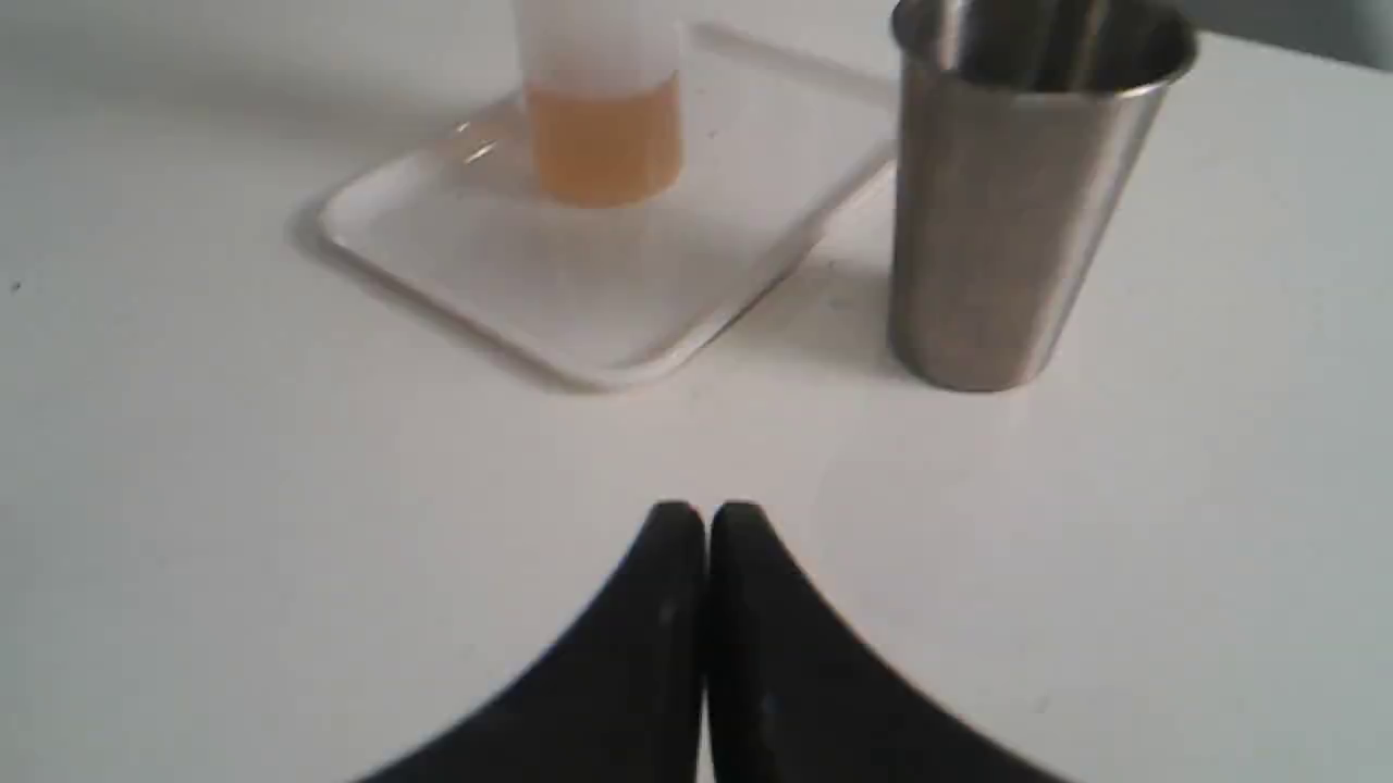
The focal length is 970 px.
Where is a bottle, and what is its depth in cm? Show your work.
Location: (596, 45)
Opposite edges: (526, 104), (679, 100)
Size in pixels = sqrt((679 - 526)^2 + (104 - 100)^2) = 153 px
Actual size: about 7.0 cm
Depth = focal length * actual size / size in pixels = 970 * 7.0 / 153 = 44.4 cm
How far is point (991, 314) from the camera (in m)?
0.33
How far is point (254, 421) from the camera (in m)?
0.35
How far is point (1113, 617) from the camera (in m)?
0.30
